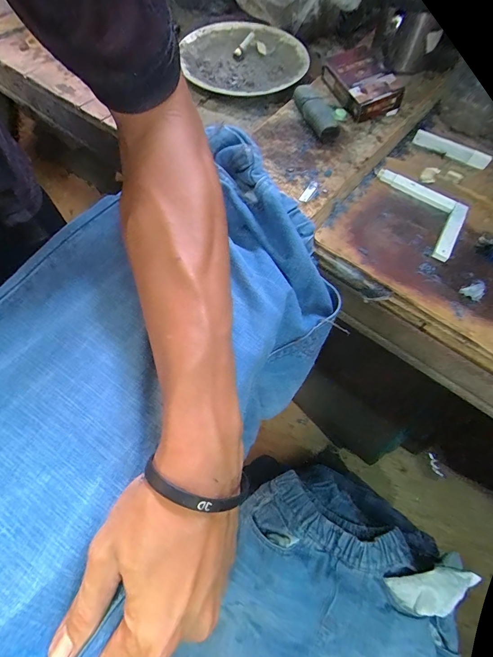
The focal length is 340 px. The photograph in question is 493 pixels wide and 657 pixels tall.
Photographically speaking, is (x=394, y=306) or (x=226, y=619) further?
(x=226, y=619)

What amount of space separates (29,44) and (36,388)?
496 millimetres

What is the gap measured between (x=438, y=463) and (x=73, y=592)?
1055 millimetres

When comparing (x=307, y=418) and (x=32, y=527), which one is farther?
(x=307, y=418)

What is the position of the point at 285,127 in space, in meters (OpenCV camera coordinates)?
(0.045, -0.230, 0.391)

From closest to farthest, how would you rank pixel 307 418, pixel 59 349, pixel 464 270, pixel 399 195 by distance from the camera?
pixel 59 349
pixel 464 270
pixel 399 195
pixel 307 418

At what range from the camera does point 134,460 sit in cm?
22.5

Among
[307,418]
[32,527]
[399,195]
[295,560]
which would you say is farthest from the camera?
[307,418]

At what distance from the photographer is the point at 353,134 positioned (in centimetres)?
39.9

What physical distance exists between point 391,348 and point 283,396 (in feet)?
0.48

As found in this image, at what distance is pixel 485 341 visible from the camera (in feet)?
1.01

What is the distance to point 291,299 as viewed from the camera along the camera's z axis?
0.29 metres

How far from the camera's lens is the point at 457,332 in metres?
0.31

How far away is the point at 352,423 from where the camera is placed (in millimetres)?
968

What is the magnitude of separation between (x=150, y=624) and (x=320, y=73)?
567 millimetres

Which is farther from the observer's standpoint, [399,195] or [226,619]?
[226,619]

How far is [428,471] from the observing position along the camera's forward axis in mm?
1012

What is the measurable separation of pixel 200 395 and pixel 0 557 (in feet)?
0.49

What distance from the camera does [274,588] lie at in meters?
0.49

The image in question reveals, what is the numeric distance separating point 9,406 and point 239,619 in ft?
1.68

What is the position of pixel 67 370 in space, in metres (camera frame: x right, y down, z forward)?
(-0.129, 0.031, 0.246)

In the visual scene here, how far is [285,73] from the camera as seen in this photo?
44.8 centimetres

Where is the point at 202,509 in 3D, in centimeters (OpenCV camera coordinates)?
(-2.4, 9.8, 18.4)
